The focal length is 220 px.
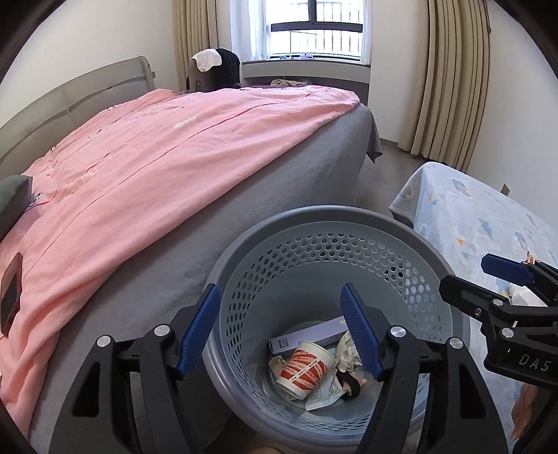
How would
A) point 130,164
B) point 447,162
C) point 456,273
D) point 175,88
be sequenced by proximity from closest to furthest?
point 456,273 < point 130,164 < point 447,162 < point 175,88

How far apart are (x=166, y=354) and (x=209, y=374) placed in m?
0.086

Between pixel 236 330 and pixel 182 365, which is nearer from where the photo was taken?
pixel 182 365

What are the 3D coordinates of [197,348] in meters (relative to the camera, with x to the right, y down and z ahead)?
(-0.035, 0.047, 0.077)

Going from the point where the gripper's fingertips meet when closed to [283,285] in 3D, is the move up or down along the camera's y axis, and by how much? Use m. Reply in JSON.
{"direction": "down", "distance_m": 0.034}

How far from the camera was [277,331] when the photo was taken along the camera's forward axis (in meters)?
0.361

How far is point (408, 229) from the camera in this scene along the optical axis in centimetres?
22.9

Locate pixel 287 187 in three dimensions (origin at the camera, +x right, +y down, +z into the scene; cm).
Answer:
(1.1, -7.7, 31.5)

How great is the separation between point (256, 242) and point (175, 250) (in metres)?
0.089

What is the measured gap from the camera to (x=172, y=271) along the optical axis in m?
0.191

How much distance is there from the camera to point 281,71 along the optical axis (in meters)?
1.794

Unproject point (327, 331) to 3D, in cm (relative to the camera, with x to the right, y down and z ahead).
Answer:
(8.3, 16.5, 34.9)

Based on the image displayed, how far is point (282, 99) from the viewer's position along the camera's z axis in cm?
55.1

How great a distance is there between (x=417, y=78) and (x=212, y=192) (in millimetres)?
1897

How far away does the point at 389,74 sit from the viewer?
4.117ft

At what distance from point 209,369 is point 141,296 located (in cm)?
9.5

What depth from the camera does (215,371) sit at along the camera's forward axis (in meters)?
0.128

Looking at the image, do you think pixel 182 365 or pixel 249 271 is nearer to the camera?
pixel 182 365

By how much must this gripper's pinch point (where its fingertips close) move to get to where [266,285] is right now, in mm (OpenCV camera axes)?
(-19, 28, 154)

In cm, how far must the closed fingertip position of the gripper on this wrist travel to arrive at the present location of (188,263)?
11.7

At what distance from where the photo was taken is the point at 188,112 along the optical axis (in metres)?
0.389

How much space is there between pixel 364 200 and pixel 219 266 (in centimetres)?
107.6

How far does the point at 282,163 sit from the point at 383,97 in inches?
71.43

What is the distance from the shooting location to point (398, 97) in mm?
1361

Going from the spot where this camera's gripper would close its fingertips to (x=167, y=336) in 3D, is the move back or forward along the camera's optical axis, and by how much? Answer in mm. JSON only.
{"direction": "back", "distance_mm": 62}

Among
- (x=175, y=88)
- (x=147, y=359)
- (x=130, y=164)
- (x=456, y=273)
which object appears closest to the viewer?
(x=147, y=359)

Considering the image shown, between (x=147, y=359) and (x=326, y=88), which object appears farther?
(x=326, y=88)
